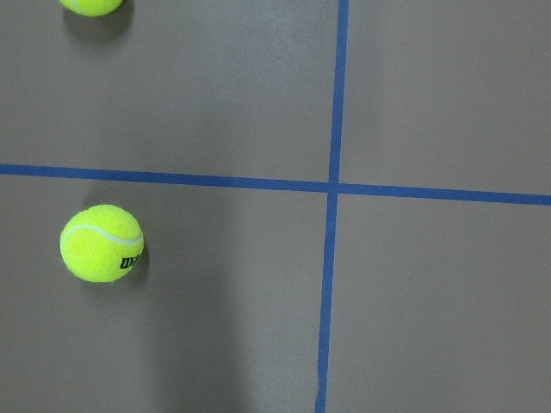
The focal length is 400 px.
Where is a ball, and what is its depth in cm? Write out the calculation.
Position in the image: (102, 238)
Opposite edges: (85, 210), (119, 278)
Apparent size = √((119 − 85)² + (278 − 210)²) = 76 px
Real size ≈ 6.4 cm
Depth = focal length × real size ÷ apparent size = 400 × 6.4 ÷ 76 = 33.7 cm
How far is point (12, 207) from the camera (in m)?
0.39
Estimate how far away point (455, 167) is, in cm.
39.1
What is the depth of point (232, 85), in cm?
39.1
